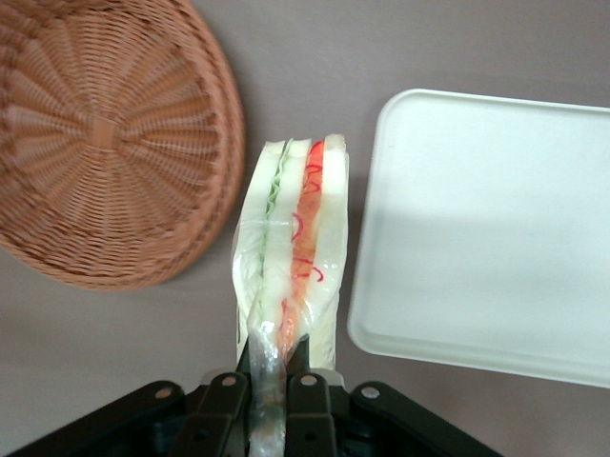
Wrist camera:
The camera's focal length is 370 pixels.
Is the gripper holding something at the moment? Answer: Yes, it is.
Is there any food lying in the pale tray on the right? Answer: No, the visible part of the tray is empty.
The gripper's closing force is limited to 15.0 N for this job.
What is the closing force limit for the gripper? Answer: 15.0 N
distance the wrapped sandwich at pixel <291, 247> and the cream tray at pixel <496, 228>
Answer in metres. Tell me briefly. Answer: My estimate is 0.27 m.
Of the wrapped sandwich at pixel <291, 247> and the cream tray at pixel <496, 228>, which lies nearer to the camera? Tell me briefly. Answer: The wrapped sandwich, by the look of it.
How far into the scene is the reddish-brown wicker basket at pixel <106, 132>, counting from the camera? Answer in metres. Tell me briefly. Answer: Around 0.36 m.
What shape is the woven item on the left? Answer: Round
